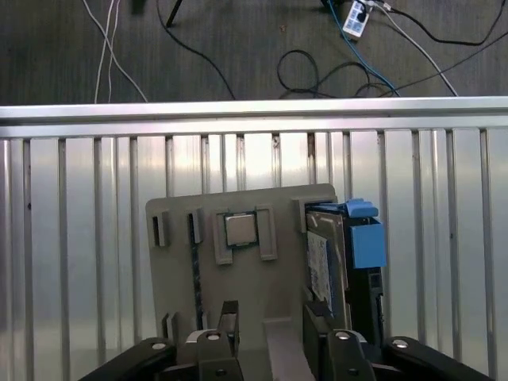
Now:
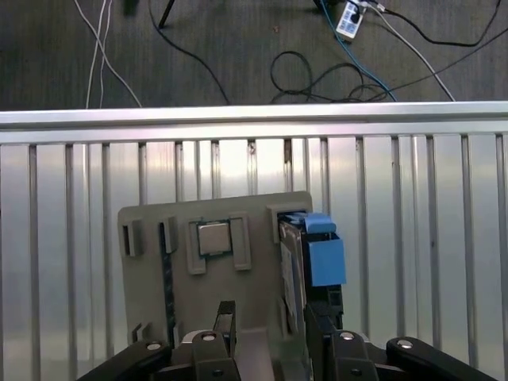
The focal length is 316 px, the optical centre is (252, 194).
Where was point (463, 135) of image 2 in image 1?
[481, 129]
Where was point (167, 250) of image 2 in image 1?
[196, 240]
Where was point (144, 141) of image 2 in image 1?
[171, 135]
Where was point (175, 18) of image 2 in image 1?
[183, 17]
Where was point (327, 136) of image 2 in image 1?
[349, 130]
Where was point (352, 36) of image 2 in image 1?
[359, 35]
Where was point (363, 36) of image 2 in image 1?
[369, 35]
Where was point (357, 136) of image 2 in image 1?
[378, 130]
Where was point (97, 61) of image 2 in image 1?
[105, 60]
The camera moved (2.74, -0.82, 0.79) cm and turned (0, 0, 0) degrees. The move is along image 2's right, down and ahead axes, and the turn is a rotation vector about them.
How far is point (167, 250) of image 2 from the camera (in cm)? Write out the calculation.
Same point in image 1: (196, 240)
Lens distortion: small
With the camera's turn undone = (196, 240) rotated by (0, 0, 0) degrees = (196, 240)
Parallax in x = 196 - 167 = 29 px
Pixels from centre = 196 - 252 = -56 px
Depth = (focal length * move right - pixels from centre * move ahead) / parallax = (316 * 2.74 - (-56) * 0.79) / 29 = (865.84 - (-44.24)) / 29 = 910.08 / 29 = 31.4 cm
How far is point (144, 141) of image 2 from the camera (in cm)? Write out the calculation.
Same point in image 1: (171, 135)
Lens distortion: small
With the camera's turn undone = (171, 135) rotated by (0, 0, 0) degrees = (171, 135)
Parallax in x = 171 - 144 = 27 px
Pixels from centre = 171 - 252 = -81 px
Depth = (focal length * move right - pixels from centre * move ahead) / parallax = (316 * 2.74 - (-81) * 0.79) / 27 = (865.84 - (-63.99)) / 27 = 929.83 / 27 = 34.4 cm
